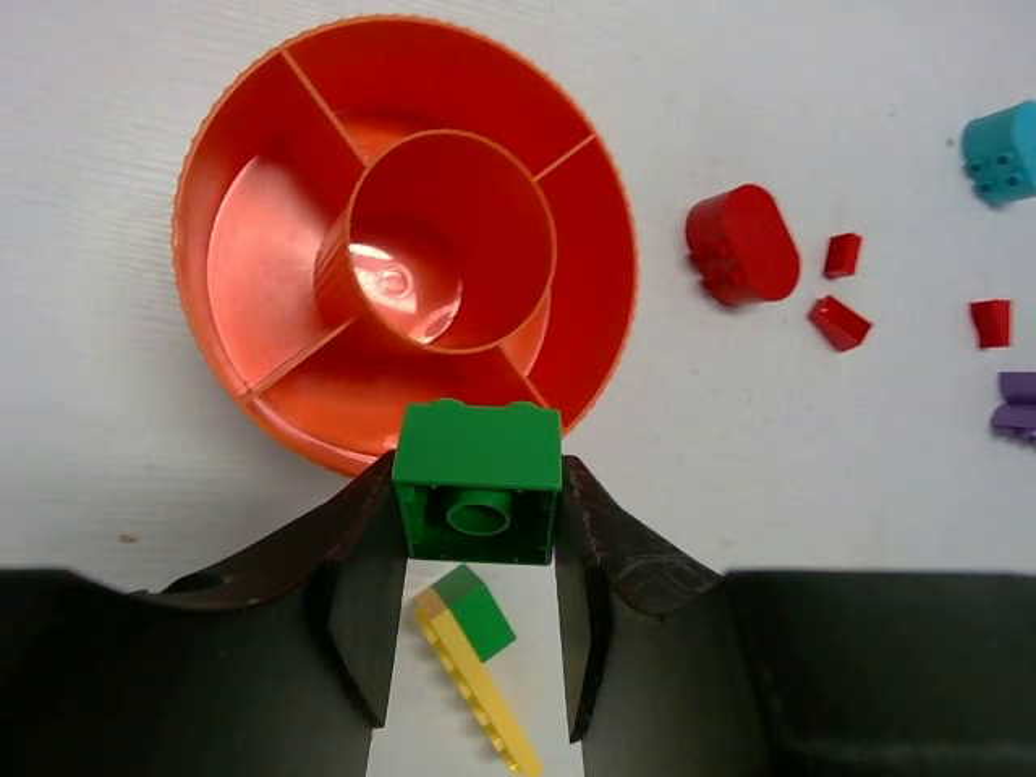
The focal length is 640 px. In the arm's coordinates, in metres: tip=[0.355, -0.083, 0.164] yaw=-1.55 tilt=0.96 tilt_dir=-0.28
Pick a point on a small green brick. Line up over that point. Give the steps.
Small green brick: pixel (462, 590)
Going straight down, the gripper lands at: (483, 466)
Offset right in the image ~ 0.039 m (measured in the arm's xy plane; from this camera angle, the point appears left of the landing spot)
Offset up in the image ~ -0.068 m
Image right, in the arm's axes = (cos(yaw), sin(yaw)) = (cos(-1.55), sin(-1.55)) = (0.021, -1.000)
Image up, in the arm's axes = (-sin(yaw), cos(yaw)) = (1.000, 0.021)
Move = offset right * image right + offset up * image up = 0.039 * (0.021, -1.000) + (-0.068) * (1.000, 0.021) = (-0.067, -0.040) m
Target = tip + move = (0.355, -0.083) + (-0.067, -0.040) = (0.288, -0.123) m
Distance to move = sqrt((-0.067)**2 + (-0.040)**2) = 0.078 m
Lined up before the move (within 0.02 m)? 0.078 >= 0.02, so no
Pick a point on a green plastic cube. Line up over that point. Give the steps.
Green plastic cube: pixel (476, 470)
Going straight down, the gripper lands at: (483, 466)
Offset right in the image ~ -0.008 m
Offset up in the image ~ 0.001 m
Image right, in the arm's axes = (cos(yaw), sin(yaw)) = (cos(-1.55), sin(-1.55)) = (0.021, -1.000)
Image up, in the arm's axes = (-sin(yaw), cos(yaw)) = (1.000, 0.021)
Move = offset right * image right + offset up * image up = -0.008 * (0.021, -1.000) + 0.001 * (1.000, 0.021) = (0.001, 0.008) m
Target = tip + move = (0.355, -0.083) + (0.001, 0.008) = (0.356, -0.075) m
Distance to move = sqrt(0.001**2 + 0.008**2) = 0.008 m
Lined up before the move (within 0.02 m)? 0.008 < 0.02, so yes
